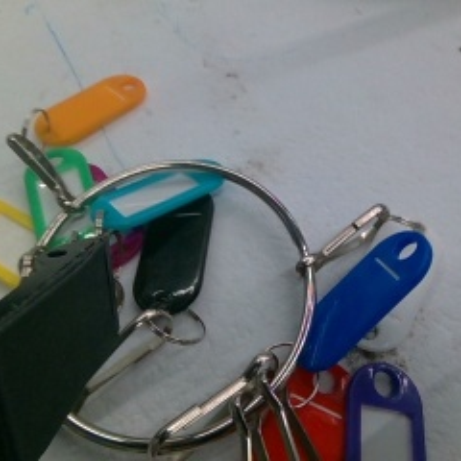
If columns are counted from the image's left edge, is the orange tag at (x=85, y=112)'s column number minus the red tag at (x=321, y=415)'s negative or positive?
Negative.
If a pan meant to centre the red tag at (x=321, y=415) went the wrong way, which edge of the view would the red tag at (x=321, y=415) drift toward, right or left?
Right.
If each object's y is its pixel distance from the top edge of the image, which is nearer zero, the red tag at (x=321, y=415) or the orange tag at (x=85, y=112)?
The orange tag.
